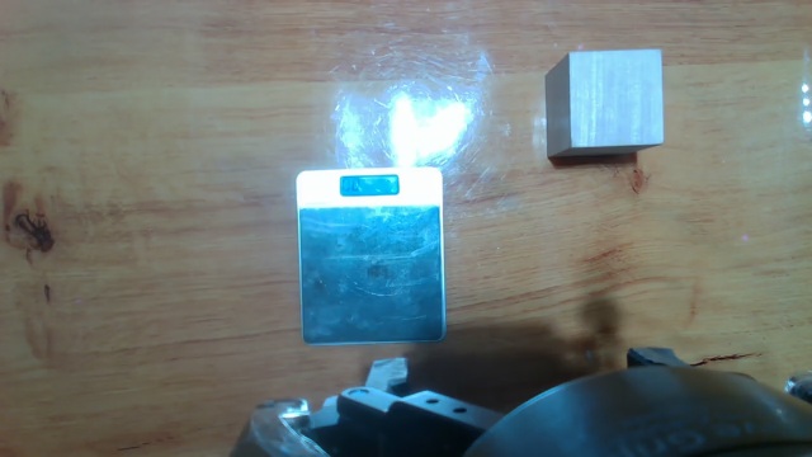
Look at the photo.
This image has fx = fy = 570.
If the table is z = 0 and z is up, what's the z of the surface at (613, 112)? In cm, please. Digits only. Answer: 5.7
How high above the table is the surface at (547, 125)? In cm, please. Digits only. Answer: 0.0
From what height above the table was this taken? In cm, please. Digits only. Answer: 42.4
